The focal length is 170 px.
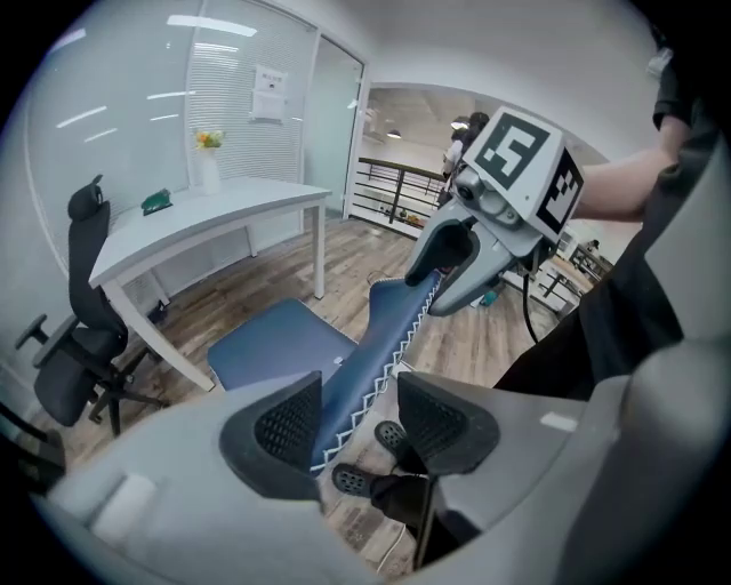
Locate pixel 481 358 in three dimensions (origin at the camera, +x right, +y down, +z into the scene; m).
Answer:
(0.846, 0.499, 1.051)

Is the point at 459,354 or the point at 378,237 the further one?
the point at 378,237

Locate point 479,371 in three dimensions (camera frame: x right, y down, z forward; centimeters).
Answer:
(77.5, 55.9, 96.7)

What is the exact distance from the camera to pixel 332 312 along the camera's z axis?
3.902 ft

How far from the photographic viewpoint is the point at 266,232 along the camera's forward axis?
5.364 feet

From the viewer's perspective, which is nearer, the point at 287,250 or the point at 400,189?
the point at 287,250

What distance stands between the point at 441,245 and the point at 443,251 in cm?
1.1

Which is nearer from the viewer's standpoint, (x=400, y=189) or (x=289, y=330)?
(x=289, y=330)

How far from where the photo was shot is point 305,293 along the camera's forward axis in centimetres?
129.0

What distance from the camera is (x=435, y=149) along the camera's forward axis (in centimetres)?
267.0

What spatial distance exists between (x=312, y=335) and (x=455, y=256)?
1.653 feet

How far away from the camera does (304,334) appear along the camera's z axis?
1.832 feet

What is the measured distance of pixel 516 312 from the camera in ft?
5.034

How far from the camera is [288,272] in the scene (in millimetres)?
1447

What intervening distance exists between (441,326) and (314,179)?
7.132 feet

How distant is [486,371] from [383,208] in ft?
8.959

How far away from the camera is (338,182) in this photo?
2298 millimetres
